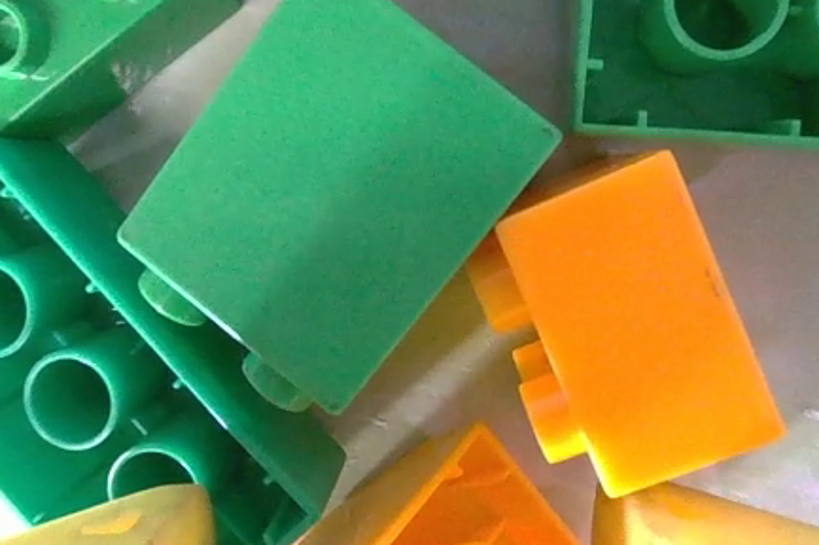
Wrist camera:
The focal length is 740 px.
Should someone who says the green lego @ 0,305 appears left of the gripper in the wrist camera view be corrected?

no

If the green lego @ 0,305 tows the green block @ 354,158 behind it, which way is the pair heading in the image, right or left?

left

